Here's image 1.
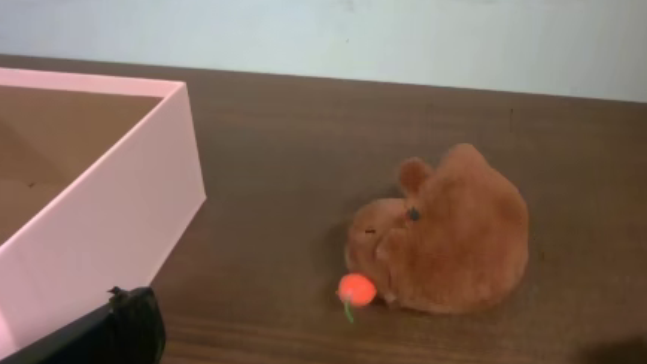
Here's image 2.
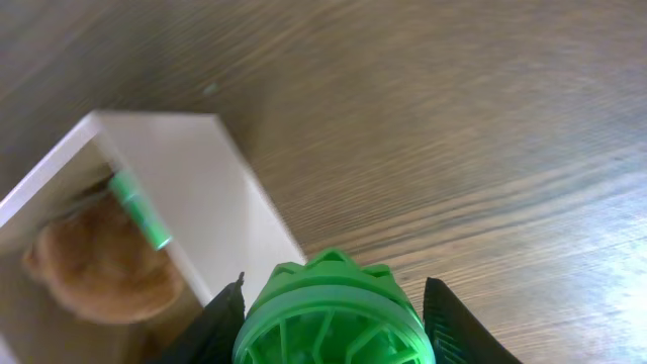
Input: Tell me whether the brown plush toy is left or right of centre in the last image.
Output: left
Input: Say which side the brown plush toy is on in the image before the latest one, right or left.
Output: right
